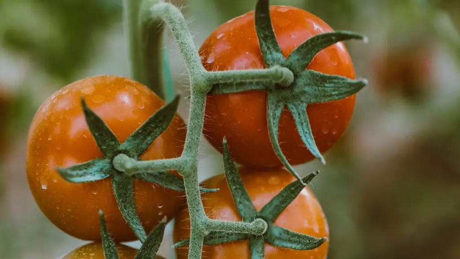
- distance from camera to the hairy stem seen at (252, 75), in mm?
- It's roughly 239 mm from the lens.
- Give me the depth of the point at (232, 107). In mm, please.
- It's about 266 mm away.
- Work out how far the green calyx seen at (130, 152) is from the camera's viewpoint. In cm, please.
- 25.4 cm from the camera.
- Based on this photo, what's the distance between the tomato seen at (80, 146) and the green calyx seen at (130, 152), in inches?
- About 0.7 in apart.
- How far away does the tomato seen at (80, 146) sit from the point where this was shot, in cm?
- The camera is 25.8 cm from the tomato seen at (80, 146).
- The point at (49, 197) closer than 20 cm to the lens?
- no
